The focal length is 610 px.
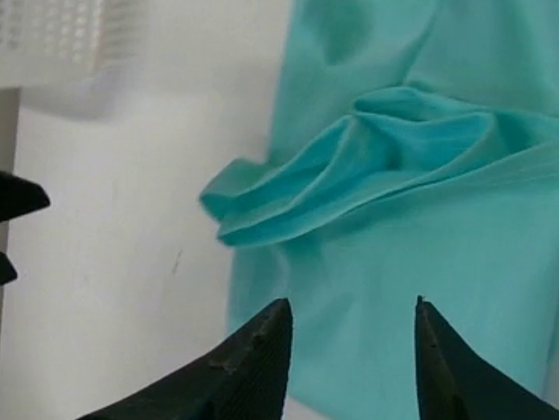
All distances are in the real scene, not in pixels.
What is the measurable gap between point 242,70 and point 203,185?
8.9 cm

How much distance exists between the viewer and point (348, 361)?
0.35m

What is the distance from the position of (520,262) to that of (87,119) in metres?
0.45

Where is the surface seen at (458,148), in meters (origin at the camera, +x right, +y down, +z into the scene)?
(0.083, -0.029, 0.276)

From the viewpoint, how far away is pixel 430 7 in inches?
12.00

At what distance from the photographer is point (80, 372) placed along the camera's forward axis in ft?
1.97

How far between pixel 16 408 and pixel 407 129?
60.5 centimetres

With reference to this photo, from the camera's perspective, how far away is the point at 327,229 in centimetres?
34.4

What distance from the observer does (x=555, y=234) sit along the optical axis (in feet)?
0.82

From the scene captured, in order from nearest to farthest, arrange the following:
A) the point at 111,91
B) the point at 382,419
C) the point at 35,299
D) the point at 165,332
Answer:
the point at 382,419 < the point at 165,332 < the point at 111,91 < the point at 35,299

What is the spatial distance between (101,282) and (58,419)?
16.6cm

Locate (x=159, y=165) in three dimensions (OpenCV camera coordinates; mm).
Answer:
(-92, -35, 505)

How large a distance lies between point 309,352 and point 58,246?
0.36 m

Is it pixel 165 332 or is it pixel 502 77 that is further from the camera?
pixel 165 332

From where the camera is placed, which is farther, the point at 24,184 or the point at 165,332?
the point at 165,332

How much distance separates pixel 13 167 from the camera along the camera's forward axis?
766 mm

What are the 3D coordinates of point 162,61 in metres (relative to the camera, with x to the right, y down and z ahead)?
(-0.090, -0.117, 0.506)

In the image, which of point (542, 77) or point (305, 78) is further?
point (305, 78)

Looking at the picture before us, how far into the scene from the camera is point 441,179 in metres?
0.28

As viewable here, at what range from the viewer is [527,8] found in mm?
270

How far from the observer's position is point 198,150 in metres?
0.47

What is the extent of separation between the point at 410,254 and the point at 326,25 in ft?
0.48

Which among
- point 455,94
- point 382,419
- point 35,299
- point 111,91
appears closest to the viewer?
point 455,94
